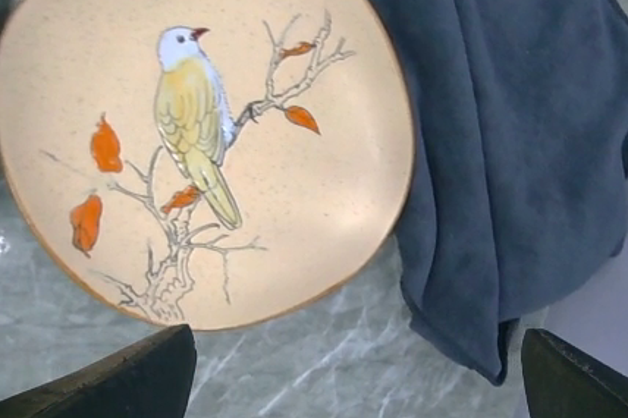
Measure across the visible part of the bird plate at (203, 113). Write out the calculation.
Real size: about 19.8 cm
Edge pixels: (10, 188), (397, 59)
Size in the image = sqrt((397 - 10)^2 + (188 - 59)^2) = 408 px
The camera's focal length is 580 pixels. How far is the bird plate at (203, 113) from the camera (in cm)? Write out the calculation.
Depth = focal length * real size / size in the image = 580 * 19.8 / 408 = 28.1 cm
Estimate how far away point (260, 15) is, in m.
0.28
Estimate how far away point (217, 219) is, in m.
0.31
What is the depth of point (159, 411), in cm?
12.7
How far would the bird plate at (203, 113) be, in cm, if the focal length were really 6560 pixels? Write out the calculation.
Depth = focal length * real size / size in the image = 6560 * 19.8 / 408 = 318.4 cm
